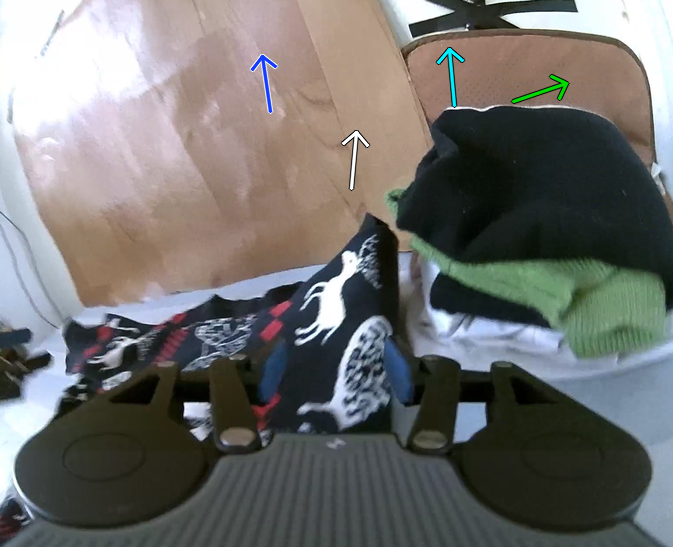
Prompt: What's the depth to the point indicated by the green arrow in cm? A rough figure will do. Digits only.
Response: 19

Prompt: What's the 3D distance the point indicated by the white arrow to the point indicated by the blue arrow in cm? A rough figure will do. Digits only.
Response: 12

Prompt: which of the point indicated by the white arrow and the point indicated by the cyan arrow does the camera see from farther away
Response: point indicated by the white arrow

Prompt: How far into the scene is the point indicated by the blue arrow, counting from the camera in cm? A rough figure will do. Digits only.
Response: 25

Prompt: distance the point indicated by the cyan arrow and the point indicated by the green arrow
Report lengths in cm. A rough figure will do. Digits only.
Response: 11

